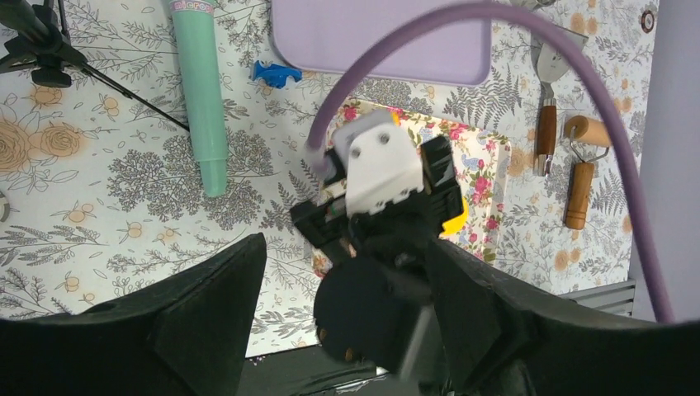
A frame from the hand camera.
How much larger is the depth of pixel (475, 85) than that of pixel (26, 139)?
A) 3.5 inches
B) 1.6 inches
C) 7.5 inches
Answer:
C) 7.5 inches
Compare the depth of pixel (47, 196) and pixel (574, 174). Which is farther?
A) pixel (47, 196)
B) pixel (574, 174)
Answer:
B) pixel (574, 174)
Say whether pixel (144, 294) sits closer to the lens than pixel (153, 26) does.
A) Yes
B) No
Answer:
A) Yes
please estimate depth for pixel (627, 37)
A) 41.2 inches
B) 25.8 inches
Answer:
B) 25.8 inches
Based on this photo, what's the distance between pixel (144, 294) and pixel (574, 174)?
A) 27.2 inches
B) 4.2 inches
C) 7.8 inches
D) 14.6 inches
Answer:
A) 27.2 inches
